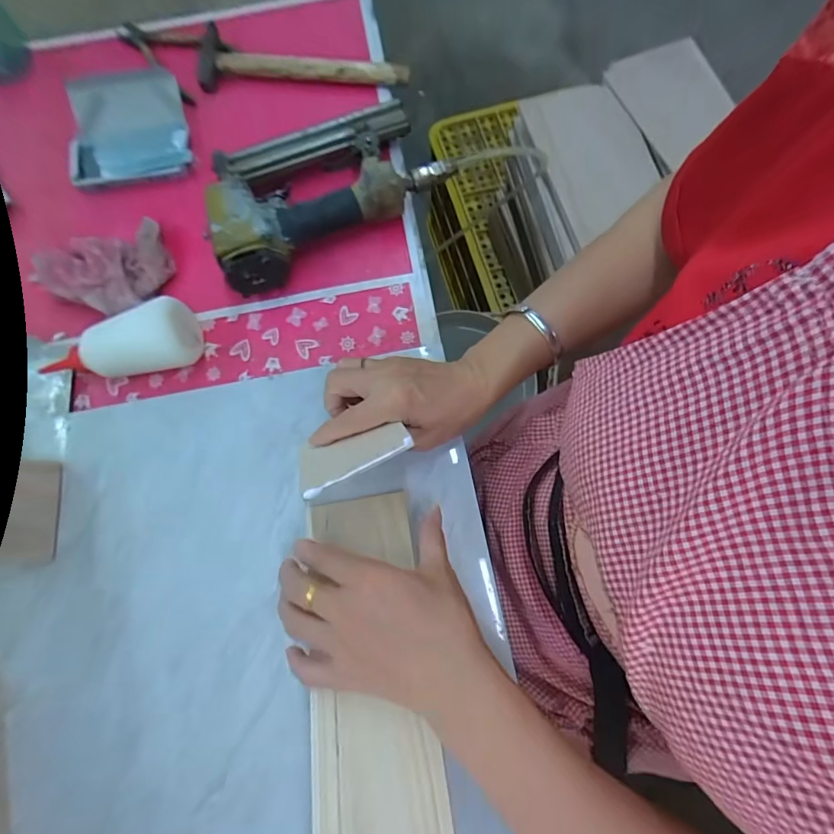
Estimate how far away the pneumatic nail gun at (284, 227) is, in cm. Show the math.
Opposite edges: (211, 243), (409, 122)
Actual span across the view ≈ 24.2 cm
Span in pixels = √((409 − 211)² + (243 − 122)²) = 232 px
Focal length ≈ 440 px
Distance from the camera = focal length × actual span / span in pixels = 440 × 24.2 / 232 = 45.9 cm
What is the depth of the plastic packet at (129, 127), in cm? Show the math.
Opposite edges: (69, 146), (189, 129)
Actual span across the view ≈ 13.8 cm
Span in pixels = √((189 − 69)² + (146 − 129)²) = 121 px
Distance from the camera = focal length × actual span / span in pixels = 440 × 13.8 / 121 = 50.2 cm
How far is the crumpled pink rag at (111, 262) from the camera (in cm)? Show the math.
Opposite edges: (31, 280), (161, 230)
Actual span across the view ≈ 14.4 cm
Span in pixels = √((161 − 31)² + (280 − 230)²) = 139 px
Distance from the camera = focal length × actual span / span in pixels = 440 × 14.4 / 139 = 45.6 cm
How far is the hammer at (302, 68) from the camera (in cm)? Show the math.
Opposite edges: (202, 37), (408, 82)
Actual span across the view ≈ 25.1 cm
Span in pixels = √((408 − 202)² + (82 − 37)²) = 211 px
Distance from the camera = focal length × actual span / span in pixels = 440 × 25.1 / 211 = 52.3 cm
